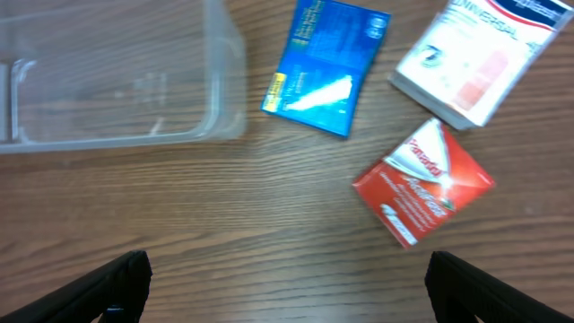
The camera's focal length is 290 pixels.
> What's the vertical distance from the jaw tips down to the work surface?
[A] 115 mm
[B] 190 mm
B
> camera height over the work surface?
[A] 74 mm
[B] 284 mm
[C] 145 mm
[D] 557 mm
B
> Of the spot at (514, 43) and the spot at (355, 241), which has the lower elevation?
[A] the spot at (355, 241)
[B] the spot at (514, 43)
A
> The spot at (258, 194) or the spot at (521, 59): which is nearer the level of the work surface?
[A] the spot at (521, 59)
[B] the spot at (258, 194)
B
